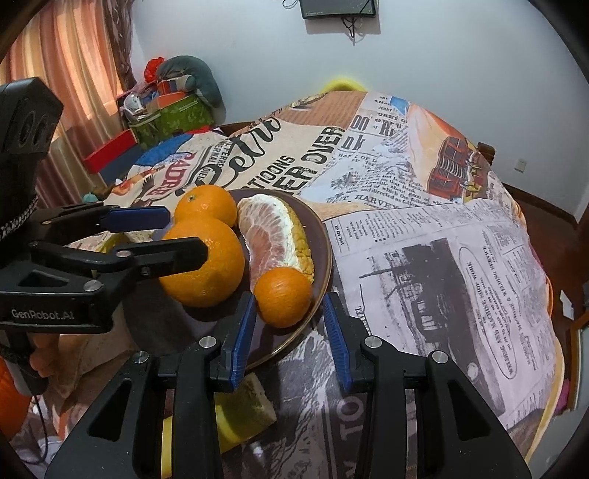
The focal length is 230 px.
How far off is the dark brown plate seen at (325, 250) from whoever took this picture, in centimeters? 16.9 cm.
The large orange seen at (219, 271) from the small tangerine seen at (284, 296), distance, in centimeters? 4.9 cm.
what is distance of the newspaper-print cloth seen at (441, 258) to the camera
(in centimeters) 16.6 cm.
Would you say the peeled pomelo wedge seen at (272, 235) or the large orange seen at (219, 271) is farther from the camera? The peeled pomelo wedge.
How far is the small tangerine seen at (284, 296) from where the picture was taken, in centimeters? 11.8 cm.
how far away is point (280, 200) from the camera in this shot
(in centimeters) 20.2 cm.
